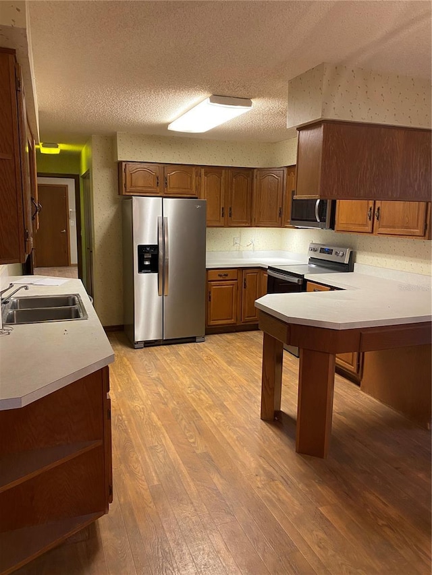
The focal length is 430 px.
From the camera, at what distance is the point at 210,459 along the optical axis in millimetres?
2715

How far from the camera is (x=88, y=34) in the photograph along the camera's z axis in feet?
7.00

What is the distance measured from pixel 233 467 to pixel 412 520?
100 cm

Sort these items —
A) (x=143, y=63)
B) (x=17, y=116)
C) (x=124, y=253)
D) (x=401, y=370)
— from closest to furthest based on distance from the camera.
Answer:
1. (x=17, y=116)
2. (x=143, y=63)
3. (x=401, y=370)
4. (x=124, y=253)

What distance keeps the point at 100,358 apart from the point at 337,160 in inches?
73.9

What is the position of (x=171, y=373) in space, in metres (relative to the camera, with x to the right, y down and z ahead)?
(-0.43, 0.83, 4.14)

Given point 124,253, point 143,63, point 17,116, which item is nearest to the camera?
point 17,116

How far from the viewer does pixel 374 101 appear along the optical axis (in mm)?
2678

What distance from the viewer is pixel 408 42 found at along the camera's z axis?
2.18 meters

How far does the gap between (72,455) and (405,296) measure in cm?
263

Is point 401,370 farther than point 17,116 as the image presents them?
Yes

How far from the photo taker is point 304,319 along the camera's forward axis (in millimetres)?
2594

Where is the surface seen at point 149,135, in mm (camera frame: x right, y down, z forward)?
(-780, -1790, 5027)

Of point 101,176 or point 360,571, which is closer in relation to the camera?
point 360,571

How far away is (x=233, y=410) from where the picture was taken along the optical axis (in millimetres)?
3379

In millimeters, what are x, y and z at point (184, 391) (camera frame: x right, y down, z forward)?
(-273, 904, 3729)

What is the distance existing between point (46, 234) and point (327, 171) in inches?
373

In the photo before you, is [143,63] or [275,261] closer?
[143,63]

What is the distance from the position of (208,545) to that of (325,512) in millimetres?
648

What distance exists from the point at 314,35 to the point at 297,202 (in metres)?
2.83

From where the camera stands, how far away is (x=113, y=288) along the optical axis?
5.44 meters

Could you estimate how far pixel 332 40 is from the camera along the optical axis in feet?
7.09

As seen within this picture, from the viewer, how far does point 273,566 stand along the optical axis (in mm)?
1879
